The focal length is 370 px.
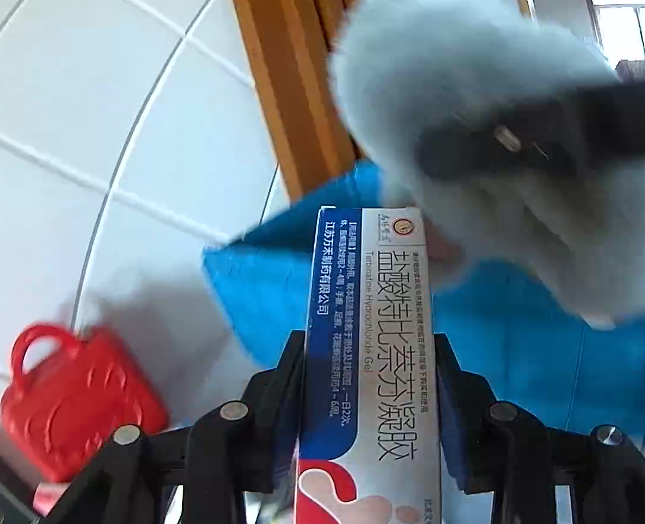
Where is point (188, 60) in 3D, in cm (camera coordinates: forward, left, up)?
(75.9, 34.3, 48.5)

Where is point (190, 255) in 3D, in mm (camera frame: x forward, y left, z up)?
(830, 315, 14)

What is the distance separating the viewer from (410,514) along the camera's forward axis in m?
0.073

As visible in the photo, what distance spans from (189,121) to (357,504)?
2.893ft

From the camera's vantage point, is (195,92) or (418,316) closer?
(418,316)

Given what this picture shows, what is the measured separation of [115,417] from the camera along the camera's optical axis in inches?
20.63

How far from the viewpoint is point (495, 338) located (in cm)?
25.0

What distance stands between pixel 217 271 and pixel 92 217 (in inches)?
14.63

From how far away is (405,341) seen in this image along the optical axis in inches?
3.92

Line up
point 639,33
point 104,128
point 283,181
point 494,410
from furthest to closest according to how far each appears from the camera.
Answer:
1. point 639,33
2. point 283,181
3. point 104,128
4. point 494,410

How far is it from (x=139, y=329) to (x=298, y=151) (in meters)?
0.586

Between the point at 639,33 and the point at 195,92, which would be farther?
the point at 639,33

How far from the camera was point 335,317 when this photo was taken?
107 mm

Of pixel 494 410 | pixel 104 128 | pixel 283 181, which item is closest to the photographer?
pixel 494 410

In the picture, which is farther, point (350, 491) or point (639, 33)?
point (639, 33)

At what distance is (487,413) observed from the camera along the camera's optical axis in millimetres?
72

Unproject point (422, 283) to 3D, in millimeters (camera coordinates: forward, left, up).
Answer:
(108, -30, -7)

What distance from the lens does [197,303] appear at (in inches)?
33.52

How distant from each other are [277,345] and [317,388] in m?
0.416

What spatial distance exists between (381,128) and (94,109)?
0.774m

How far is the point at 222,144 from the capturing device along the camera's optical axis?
86.8cm

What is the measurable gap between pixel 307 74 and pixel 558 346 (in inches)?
35.44

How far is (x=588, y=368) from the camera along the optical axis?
205 mm
